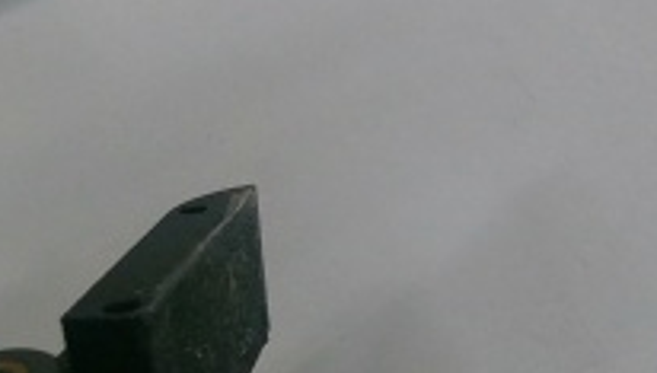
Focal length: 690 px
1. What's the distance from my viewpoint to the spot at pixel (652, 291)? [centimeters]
14.4 cm
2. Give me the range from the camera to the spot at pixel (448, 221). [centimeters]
15.5 cm
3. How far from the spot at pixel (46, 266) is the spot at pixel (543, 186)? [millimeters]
109 mm
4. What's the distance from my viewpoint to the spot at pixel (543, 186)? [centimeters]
15.9 cm
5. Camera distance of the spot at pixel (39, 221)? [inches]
6.2 in
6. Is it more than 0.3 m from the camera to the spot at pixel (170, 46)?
no
